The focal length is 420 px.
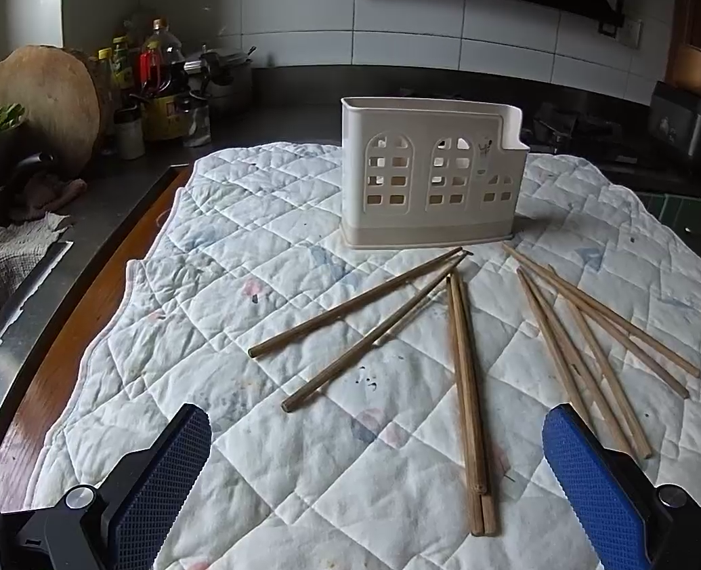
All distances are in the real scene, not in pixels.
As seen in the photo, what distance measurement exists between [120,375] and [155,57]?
750mm

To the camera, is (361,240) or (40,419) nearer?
(40,419)

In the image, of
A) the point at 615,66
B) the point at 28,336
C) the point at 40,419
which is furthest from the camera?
the point at 615,66

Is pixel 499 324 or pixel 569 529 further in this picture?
pixel 499 324

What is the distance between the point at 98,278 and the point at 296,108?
852 millimetres

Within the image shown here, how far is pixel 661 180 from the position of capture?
2.646 ft

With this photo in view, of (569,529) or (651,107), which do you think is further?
(651,107)

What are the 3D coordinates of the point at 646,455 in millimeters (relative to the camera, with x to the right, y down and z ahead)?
(194, 113, 208)

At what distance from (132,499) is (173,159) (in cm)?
80.6

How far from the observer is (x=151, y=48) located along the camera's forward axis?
2.354 ft

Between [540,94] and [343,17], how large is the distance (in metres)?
0.67

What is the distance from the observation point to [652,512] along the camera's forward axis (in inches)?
2.15

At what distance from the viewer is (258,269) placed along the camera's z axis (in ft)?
1.30

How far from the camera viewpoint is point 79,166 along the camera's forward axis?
0.65m

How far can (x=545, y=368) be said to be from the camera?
11.22 inches

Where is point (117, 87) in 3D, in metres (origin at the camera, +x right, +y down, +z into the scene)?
(-0.540, -0.448, 0.772)

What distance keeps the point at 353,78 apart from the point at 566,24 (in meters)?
0.73

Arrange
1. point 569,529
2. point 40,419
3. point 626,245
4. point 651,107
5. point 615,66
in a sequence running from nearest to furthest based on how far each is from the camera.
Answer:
point 569,529 < point 40,419 < point 626,245 < point 651,107 < point 615,66

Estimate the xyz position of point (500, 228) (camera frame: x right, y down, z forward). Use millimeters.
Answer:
(166, -64, 440)

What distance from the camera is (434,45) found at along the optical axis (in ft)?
3.59

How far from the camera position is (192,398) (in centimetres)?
26.5

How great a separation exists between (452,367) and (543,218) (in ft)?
1.01

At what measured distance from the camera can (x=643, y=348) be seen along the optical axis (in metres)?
0.30
